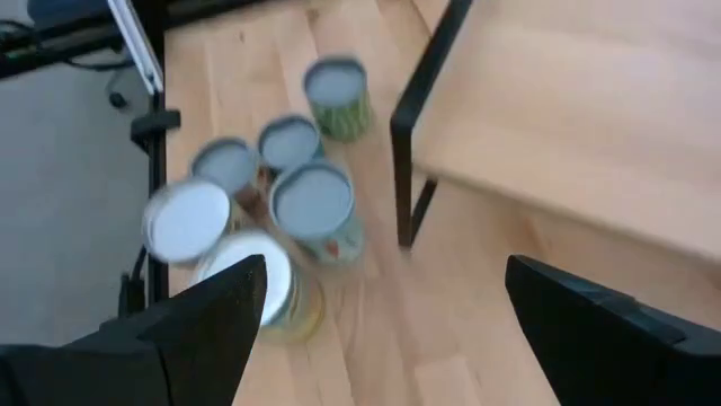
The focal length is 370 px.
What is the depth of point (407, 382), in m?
0.29
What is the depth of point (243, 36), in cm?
48.2
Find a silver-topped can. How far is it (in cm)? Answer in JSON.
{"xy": [336, 78], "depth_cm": 36.2}
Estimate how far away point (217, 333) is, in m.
0.07
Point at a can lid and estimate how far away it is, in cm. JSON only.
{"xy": [186, 214], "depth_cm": 26.8}
